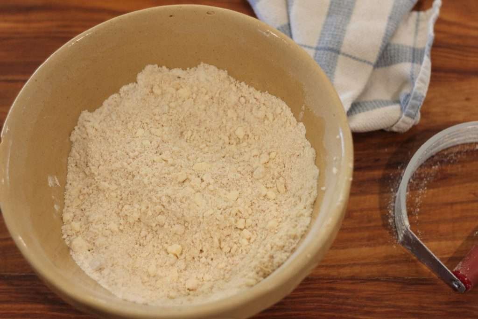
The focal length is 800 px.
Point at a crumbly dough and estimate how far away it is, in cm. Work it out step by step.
Pixel: (186, 187)
Opposite edges: (64, 234), (307, 142)
Apparent span = sqrt((307 - 64)**2 + (234 - 142)**2) = 260 px
Physical span ~ 18.0 cm
Distance = focal length * physical span / apparent span = 800 * 18.0 / 260 = 55.4 cm
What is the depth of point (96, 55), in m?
0.58
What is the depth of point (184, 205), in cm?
54.3
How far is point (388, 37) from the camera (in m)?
0.64
